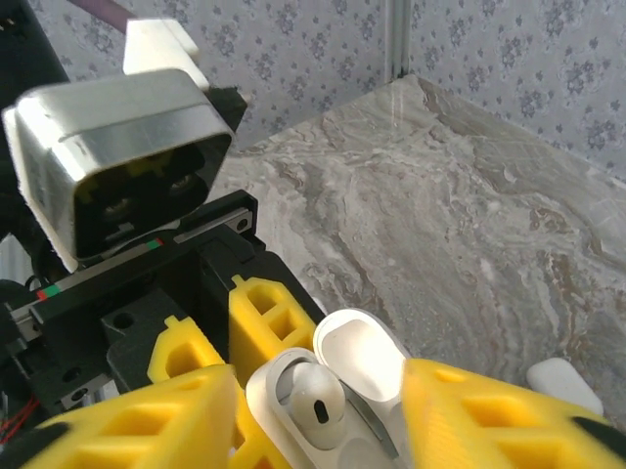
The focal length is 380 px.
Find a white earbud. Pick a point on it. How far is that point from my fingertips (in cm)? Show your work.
Where the fingertips would meet: at (318, 379), depth ≈ 9.4 cm
White earbud: at (316, 407), depth ≈ 9.7 cm
Ahead = object depth − fingertip depth = 9.7 − 9.4 = 0.3 cm
Right of the fingertips ≈ -0.1 cm
Down from the fingertips ≈ 0.9 cm
Distance = √(ahead² + right² + down²) = √(0.3² + (-0.1)² + 0.9²) = 1.0 cm
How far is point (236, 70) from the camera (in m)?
0.66
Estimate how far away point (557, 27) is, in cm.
52.4
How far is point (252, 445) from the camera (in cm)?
10.6
